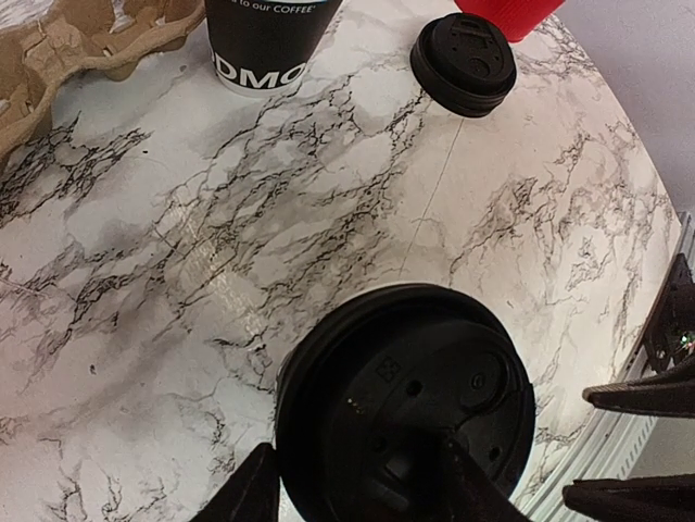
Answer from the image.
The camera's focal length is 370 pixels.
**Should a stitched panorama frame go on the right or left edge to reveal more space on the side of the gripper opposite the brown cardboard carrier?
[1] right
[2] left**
1

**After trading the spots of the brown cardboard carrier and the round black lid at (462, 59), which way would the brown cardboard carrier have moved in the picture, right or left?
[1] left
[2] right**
2

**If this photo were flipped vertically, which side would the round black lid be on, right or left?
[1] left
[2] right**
2

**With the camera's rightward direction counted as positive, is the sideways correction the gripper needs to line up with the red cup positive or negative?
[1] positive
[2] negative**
1

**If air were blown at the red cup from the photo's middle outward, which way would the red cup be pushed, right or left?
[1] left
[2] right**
2

